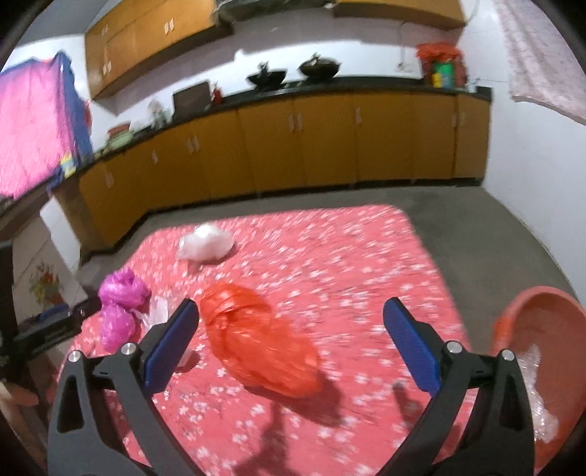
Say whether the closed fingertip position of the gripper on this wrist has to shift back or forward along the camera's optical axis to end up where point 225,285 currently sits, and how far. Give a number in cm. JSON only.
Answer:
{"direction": "forward", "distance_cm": 7.5}

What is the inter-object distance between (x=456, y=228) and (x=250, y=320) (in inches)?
52.05

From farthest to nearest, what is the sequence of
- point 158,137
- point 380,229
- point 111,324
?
point 158,137, point 380,229, point 111,324

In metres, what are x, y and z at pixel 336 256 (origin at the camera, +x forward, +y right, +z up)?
(0.305, 0.060, -0.023)

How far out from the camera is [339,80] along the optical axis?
1.515m

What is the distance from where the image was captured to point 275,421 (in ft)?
0.469

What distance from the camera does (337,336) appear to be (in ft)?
0.676

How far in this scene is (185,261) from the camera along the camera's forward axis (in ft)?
1.157

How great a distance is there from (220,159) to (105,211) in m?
1.046

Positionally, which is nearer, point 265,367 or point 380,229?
point 265,367

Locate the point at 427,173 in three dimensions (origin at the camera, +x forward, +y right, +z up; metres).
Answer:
(1.408, 1.009, 0.493)

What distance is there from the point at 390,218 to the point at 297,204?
1212 mm

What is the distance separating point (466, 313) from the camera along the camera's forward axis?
2.131ft

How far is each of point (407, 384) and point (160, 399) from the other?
240 millimetres

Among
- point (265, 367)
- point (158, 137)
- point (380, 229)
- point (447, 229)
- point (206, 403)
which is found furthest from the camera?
point (158, 137)

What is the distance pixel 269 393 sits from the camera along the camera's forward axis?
16.6 cm

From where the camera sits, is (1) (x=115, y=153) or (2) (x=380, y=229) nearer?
(2) (x=380, y=229)

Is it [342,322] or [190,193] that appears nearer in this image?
[342,322]

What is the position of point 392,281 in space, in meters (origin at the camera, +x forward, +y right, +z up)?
(0.249, 0.120, -0.051)

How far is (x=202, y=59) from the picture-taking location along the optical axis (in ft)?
4.785

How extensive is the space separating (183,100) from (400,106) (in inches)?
73.14

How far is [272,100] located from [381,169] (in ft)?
2.896

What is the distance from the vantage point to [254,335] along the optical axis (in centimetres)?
15.1

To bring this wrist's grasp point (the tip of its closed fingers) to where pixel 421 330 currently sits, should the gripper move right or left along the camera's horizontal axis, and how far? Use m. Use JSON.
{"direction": "right", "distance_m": 0.051}

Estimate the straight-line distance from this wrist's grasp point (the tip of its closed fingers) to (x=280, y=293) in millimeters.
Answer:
142

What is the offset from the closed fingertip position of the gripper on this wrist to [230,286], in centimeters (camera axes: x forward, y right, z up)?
(7.5, -6.0, -0.8)

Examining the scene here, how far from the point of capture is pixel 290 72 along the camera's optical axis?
5.017 feet
